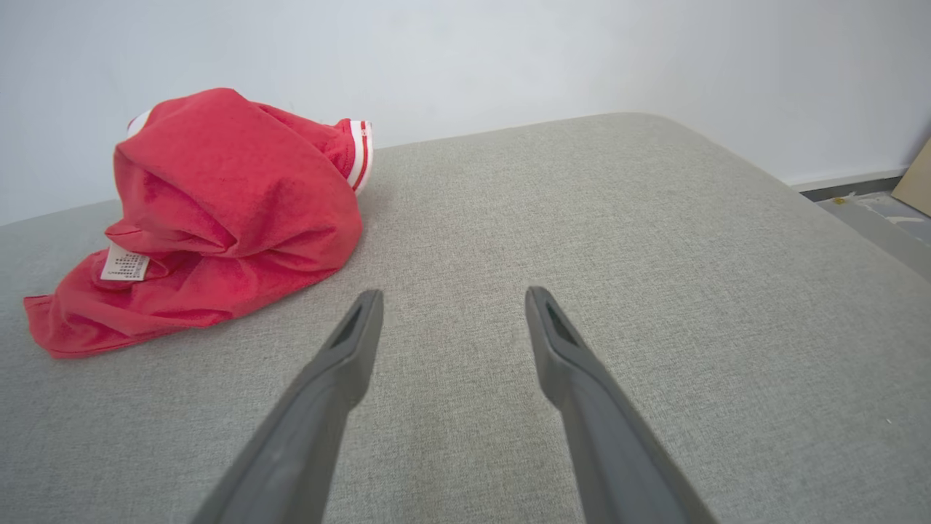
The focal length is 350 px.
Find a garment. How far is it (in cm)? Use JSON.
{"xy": [217, 217], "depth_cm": 19.3}
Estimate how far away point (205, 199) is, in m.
0.186
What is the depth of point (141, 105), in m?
0.522
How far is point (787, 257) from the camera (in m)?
0.242
